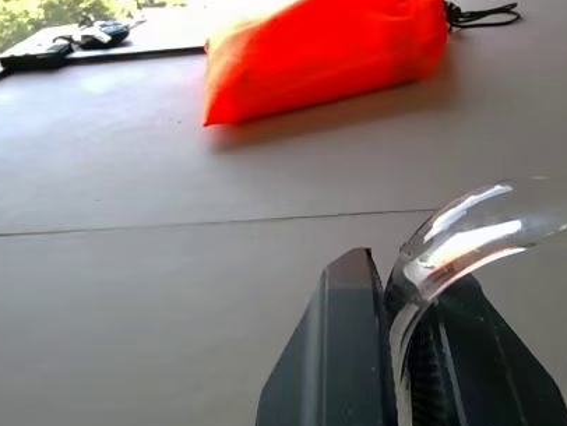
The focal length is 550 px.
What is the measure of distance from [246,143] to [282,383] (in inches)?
11.86

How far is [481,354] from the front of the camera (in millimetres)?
65

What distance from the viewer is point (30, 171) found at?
385 mm

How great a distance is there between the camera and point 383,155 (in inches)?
12.34

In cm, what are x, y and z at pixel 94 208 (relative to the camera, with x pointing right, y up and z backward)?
(-10.7, 0.2, -32.5)

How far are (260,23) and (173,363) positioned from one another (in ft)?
0.799

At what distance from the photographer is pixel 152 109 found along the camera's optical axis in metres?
0.444

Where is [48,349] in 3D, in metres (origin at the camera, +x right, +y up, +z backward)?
(-0.094, -0.055, -0.228)

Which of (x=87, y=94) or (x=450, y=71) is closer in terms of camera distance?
(x=450, y=71)

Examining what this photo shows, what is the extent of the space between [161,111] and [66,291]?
0.211 meters

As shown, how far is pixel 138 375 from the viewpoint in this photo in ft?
0.674

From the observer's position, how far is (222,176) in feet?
1.076

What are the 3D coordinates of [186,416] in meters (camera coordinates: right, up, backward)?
(-0.032, -0.068, -0.184)

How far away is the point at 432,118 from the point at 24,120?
0.334m

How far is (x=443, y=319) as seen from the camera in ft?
0.231

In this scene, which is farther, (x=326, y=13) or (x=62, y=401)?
(x=326, y=13)

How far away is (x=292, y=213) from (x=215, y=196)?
0.171 feet

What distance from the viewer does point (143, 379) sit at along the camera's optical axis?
203 mm

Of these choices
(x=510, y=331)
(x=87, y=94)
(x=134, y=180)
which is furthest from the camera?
(x=87, y=94)

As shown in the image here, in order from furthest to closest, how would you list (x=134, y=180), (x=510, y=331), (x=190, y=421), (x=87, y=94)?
(x=87, y=94) → (x=134, y=180) → (x=190, y=421) → (x=510, y=331)

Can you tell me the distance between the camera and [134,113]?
0.442 meters

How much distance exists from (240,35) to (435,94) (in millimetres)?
137

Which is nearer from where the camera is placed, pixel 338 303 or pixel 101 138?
pixel 338 303
